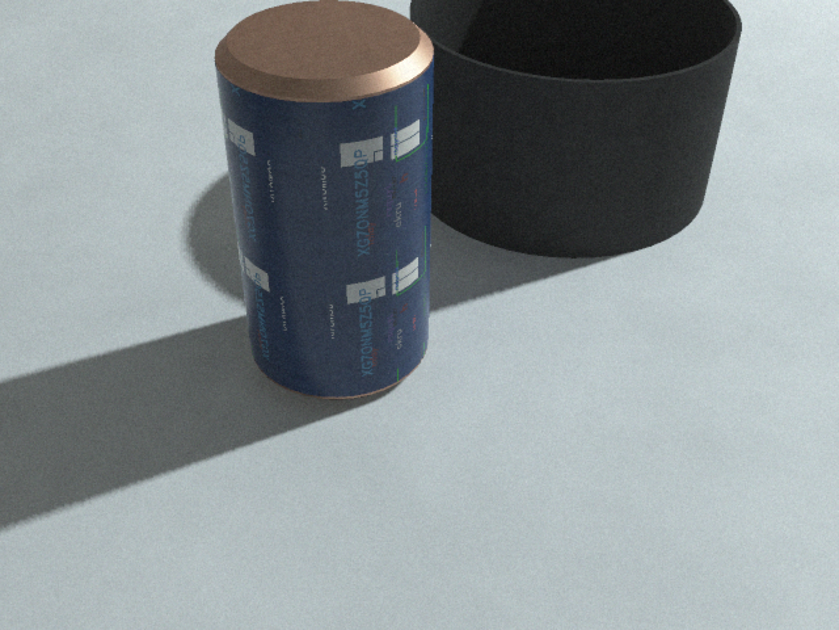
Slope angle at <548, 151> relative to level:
90 deg
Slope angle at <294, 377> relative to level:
90 deg
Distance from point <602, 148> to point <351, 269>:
0.129 metres
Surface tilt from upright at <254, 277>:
0 deg
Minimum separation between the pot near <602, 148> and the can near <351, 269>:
0.056 metres
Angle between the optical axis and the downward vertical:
51 deg
